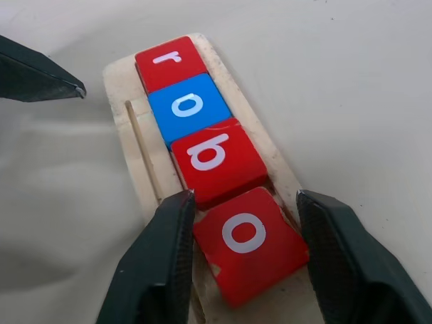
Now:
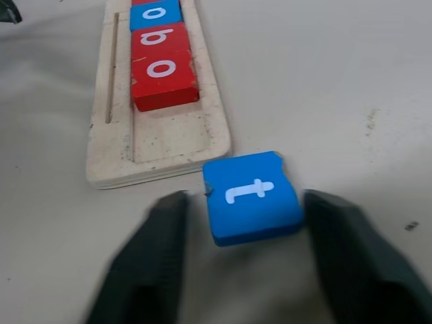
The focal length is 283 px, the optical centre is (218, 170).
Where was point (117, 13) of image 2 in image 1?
[127, 102]
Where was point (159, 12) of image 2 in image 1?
[194, 103]
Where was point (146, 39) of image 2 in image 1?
[198, 159]
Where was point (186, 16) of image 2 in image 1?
[228, 101]
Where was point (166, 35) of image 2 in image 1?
[222, 147]
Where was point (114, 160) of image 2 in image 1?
out of view
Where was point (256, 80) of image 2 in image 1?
[365, 201]
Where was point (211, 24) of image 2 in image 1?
[262, 104]
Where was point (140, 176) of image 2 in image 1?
out of view
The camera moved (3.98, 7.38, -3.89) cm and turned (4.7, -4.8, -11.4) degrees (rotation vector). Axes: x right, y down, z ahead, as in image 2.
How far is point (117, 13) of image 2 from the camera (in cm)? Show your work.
In image 1: (127, 102)
Lens distortion: small
With the camera's turn undone = (127, 102) rotated by (-4.7, 4.8, 11.4) degrees = (166, 114)
Parallax in y = 114 - 13 = 101 px
Pixels from centre = 114 - 170 = -56 px
Depth = (focal length * move down - pixels from centre * move ahead) / parallax = (283 * 7.38 - (-56) * (-3.89)) / 101 = (2088.54 - 217.84) / 101 = 1870.7 / 101 = 18.5 cm
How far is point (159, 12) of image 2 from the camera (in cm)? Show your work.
In image 1: (194, 103)
Lens distortion: small
With the camera's turn undone = (194, 103) rotated by (-4.7, 4.8, 11.4) degrees = (229, 126)
Parallax in y = 126 - 12 = 114 px
Pixels from centre = 126 - 170 = -44 px
Depth = (focal length * move down - pixels from centre * move ahead) / parallax = (283 * 7.38 - (-44) * (-3.89)) / 114 = (2088.54 - 171.16) / 114 = 1917.38 / 114 = 16.8 cm
